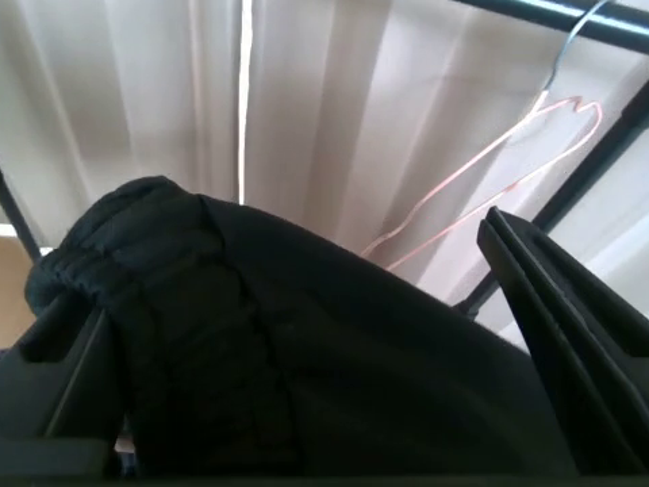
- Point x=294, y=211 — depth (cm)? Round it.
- Close to 86 cm.
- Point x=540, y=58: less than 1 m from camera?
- yes
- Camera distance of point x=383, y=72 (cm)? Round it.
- Depth: 60 cm.
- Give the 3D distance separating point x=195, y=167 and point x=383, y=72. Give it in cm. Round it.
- roughly 40 cm
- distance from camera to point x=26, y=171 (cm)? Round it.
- Point x=26, y=171 sits about 86 cm away.
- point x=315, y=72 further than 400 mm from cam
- yes
